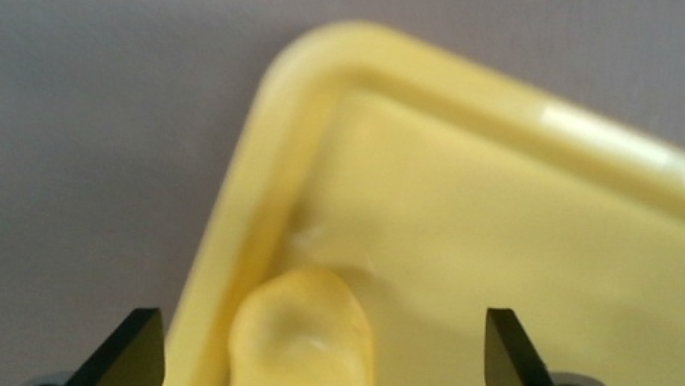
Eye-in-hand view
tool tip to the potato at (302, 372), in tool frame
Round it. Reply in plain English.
To get to the potato at (302, 372): 0.01m left, 0.02m down and 0.02m forward.
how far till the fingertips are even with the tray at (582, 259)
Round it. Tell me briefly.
The tray at (582, 259): 0.06m.
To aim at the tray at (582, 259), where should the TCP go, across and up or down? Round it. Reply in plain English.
0.10m right and 0.01m up to line up with the tray at (582, 259).
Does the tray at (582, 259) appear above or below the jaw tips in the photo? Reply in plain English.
In the photo, the tray at (582, 259) is above the jaw tips.
